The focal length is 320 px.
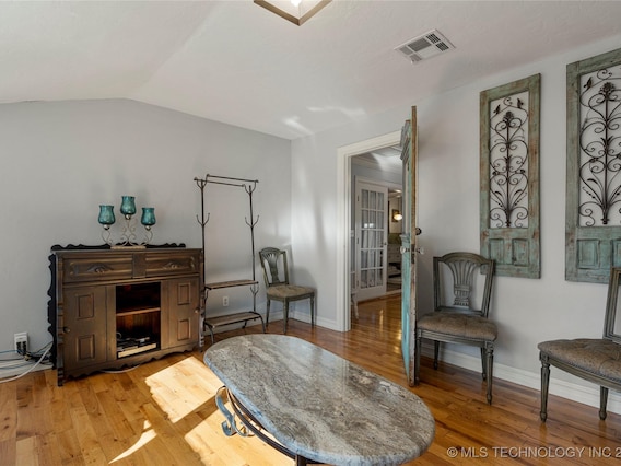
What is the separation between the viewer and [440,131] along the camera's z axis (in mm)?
3018

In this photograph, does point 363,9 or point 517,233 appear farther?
point 517,233

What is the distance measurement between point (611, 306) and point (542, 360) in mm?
565

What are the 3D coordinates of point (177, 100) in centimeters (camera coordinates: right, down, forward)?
(-134, -134, 312)

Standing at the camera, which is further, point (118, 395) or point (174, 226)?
point (174, 226)

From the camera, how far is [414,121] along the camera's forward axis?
2.41 m

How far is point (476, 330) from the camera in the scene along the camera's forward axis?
91.7 inches

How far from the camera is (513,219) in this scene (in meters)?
2.61

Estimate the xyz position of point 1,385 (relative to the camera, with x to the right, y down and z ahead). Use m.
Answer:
(-2.40, 1.18, 2.35)

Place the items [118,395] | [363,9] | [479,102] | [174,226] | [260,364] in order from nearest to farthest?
[260,364] < [363,9] < [118,395] < [479,102] < [174,226]

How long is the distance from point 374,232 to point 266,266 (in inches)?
100

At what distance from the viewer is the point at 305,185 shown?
435cm

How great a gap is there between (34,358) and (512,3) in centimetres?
429

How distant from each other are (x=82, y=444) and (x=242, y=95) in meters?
2.90

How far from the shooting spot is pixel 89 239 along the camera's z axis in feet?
9.46

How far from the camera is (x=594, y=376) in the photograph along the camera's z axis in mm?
1784

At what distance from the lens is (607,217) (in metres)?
2.21

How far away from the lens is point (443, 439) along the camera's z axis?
1867 mm

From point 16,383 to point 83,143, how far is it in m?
2.08

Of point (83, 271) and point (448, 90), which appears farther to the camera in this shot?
point (448, 90)

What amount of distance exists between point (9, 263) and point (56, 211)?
0.54 meters

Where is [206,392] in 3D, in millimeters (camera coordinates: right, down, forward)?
(-789, 1197, 2341)

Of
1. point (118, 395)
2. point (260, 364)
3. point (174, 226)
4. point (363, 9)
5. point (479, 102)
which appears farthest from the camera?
point (174, 226)
